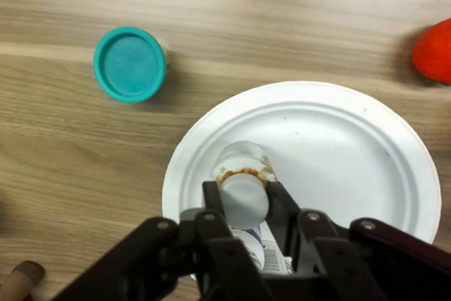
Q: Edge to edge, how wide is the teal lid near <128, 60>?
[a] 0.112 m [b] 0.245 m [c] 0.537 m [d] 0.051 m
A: [d] 0.051 m
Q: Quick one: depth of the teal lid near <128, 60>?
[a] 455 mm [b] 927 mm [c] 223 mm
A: [c] 223 mm
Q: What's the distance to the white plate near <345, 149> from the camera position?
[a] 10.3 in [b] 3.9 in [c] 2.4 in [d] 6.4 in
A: [a] 10.3 in
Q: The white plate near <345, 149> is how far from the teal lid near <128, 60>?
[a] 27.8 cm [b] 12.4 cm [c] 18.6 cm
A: [c] 18.6 cm
